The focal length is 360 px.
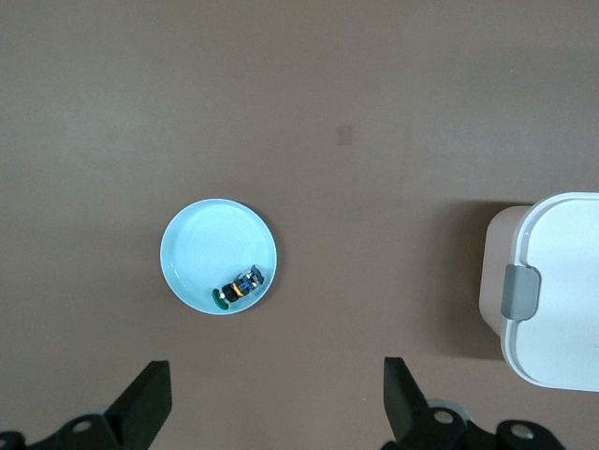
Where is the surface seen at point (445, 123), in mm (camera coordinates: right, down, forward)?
(215, -159, 544)

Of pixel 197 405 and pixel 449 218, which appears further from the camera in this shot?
pixel 197 405

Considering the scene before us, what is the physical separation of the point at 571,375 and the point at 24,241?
0.81m

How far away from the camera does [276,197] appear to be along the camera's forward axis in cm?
56.8

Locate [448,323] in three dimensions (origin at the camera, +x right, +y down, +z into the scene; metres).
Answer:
(0.235, 0.152, 0.581)

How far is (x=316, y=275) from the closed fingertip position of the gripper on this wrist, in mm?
418

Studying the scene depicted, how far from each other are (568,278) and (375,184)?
27.3 cm

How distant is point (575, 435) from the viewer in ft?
1.94

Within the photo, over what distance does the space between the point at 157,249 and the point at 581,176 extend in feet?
2.20

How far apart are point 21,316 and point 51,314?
0.05 metres

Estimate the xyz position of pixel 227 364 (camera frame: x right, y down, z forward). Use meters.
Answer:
(-0.125, 0.225, 0.604)

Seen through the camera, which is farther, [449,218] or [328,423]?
[328,423]

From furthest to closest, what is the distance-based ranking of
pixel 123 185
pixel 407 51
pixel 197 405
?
pixel 197 405
pixel 123 185
pixel 407 51

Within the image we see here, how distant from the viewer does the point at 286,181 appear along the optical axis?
1.853 ft

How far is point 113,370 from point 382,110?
615 millimetres

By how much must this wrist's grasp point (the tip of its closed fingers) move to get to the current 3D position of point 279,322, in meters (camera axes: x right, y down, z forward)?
(-0.027, 0.091, 0.428)

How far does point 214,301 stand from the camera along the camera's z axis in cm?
56.4

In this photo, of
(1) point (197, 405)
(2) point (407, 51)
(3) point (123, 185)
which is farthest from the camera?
(1) point (197, 405)

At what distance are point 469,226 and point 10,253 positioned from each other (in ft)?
2.45

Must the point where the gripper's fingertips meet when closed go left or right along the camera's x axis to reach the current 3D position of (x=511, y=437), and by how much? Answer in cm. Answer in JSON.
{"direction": "right", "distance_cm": 6.5}

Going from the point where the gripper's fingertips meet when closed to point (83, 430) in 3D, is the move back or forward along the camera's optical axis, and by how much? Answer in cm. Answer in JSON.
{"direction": "back", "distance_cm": 6.4}

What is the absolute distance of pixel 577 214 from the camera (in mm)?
404

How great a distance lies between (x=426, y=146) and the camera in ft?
1.80

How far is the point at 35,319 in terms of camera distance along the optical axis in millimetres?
609

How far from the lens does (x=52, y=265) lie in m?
0.60

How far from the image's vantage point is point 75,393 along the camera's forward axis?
0.62 m

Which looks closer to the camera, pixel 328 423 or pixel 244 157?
pixel 244 157
